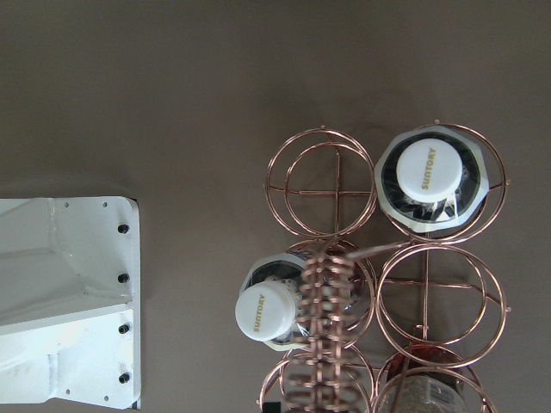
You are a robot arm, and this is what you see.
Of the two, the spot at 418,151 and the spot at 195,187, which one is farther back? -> spot at 195,187
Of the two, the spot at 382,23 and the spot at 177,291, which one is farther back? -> spot at 177,291
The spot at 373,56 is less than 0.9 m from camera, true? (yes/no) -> Yes
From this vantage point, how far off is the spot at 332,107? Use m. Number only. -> 0.432
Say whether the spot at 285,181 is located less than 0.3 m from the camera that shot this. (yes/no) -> No
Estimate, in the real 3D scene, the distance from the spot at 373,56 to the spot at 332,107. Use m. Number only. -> 0.065
